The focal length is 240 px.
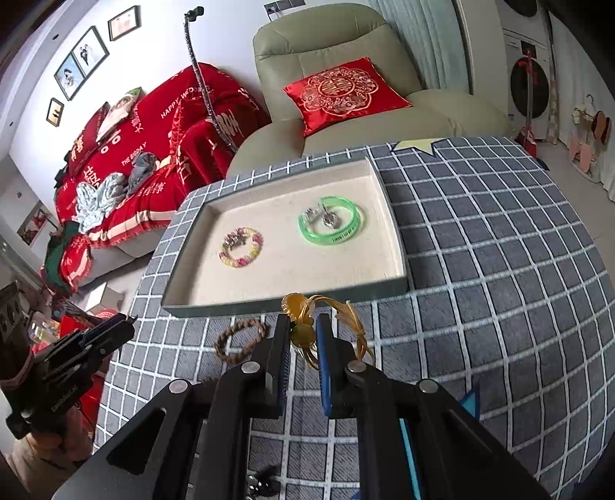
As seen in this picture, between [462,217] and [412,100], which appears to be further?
[412,100]

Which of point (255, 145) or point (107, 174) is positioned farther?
point (107, 174)

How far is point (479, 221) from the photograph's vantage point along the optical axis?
222 mm

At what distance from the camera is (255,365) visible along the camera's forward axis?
2.96 inches

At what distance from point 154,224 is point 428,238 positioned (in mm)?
1204

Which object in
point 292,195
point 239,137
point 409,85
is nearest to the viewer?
point 292,195

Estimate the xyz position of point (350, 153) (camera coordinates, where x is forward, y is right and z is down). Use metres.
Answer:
(0.393, 0.090, -0.199)

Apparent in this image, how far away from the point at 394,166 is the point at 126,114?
1.77 metres

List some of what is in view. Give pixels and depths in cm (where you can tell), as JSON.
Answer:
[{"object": "pink-and-yellow bead bracelet", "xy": [241, 246]}, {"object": "yellow cord hair ornament", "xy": [304, 312]}, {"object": "shallow cream-lined tray", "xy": [388, 216], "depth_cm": 24.8}, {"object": "green bangle", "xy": [331, 224]}, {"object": "brown braided bracelet", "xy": [240, 339]}, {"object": "pale yellow star", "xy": [416, 145], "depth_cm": 35.0}]

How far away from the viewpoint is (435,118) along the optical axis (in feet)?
1.79

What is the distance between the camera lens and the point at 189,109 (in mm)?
806

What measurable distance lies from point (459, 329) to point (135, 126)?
1.93 meters

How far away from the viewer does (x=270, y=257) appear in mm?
294

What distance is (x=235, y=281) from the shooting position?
290 mm

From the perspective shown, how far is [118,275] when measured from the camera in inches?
60.13

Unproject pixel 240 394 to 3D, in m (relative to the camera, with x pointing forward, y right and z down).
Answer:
(0.061, -0.018, 0.039)

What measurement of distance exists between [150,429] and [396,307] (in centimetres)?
20.8

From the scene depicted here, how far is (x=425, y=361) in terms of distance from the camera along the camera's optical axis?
6.58 inches
